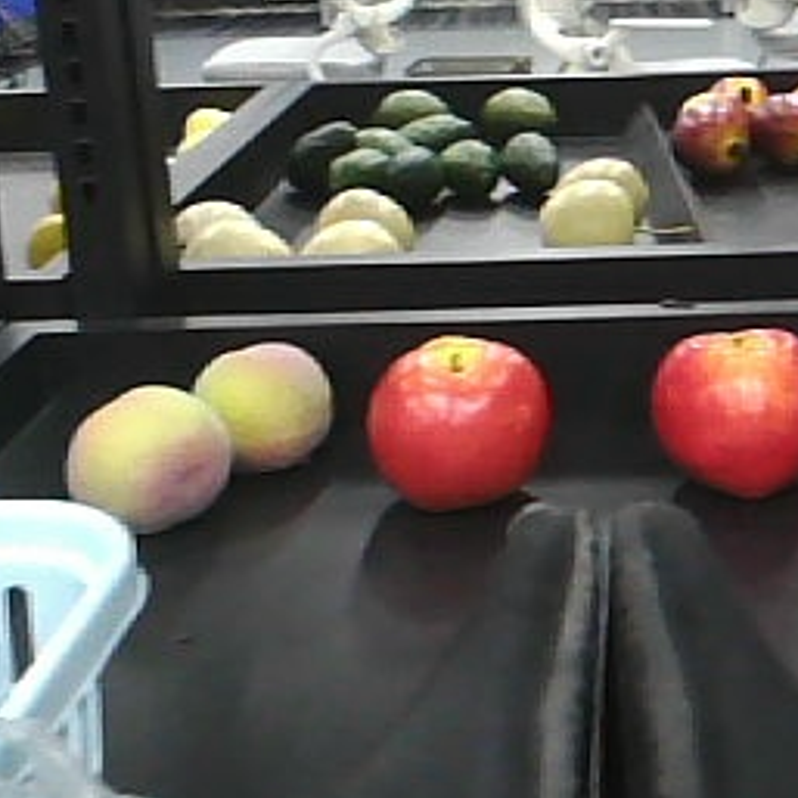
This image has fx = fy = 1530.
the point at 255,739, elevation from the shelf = 0.0 inches
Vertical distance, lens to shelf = 14.8 inches
